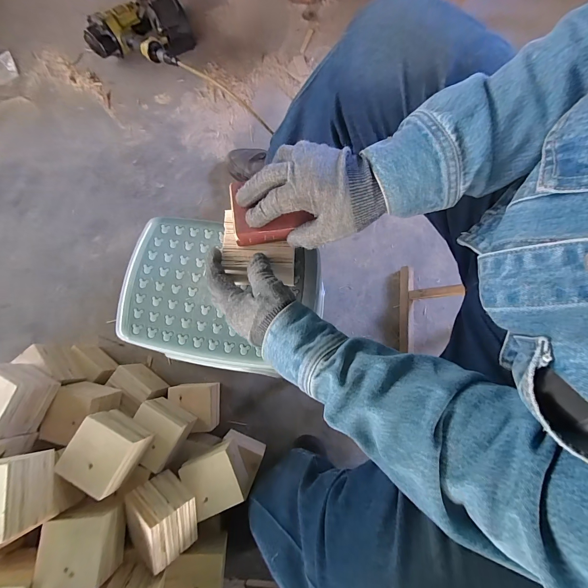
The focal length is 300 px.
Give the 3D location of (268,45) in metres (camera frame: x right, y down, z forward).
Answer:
(-0.079, -0.771, 0.925)

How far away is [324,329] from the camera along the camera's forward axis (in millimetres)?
320

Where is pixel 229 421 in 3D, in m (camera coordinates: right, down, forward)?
(-0.153, 0.305, 0.714)

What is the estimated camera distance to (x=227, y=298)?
0.343 m

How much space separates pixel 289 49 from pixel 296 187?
897mm

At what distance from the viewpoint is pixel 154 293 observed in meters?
0.467

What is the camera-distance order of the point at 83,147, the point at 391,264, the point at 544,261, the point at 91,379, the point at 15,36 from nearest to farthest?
the point at 544,261
the point at 91,379
the point at 391,264
the point at 83,147
the point at 15,36

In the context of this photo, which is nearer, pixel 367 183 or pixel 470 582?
pixel 470 582

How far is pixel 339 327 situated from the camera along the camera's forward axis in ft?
2.458

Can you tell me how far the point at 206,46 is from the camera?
2.974ft

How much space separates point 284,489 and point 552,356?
1.560 ft

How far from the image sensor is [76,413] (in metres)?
0.562

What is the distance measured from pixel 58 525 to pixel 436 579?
0.566 meters

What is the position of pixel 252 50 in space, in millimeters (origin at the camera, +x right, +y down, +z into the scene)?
(-127, -751, 921)

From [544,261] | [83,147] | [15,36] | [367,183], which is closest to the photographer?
[544,261]

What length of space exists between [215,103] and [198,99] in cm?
5.5

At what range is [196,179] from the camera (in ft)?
2.763

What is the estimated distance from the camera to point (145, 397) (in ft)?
2.097

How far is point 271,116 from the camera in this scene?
86.9 cm

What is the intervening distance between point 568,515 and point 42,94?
138.6 cm

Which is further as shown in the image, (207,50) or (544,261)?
(207,50)

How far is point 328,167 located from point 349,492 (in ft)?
1.105

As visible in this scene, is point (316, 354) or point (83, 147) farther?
point (83, 147)
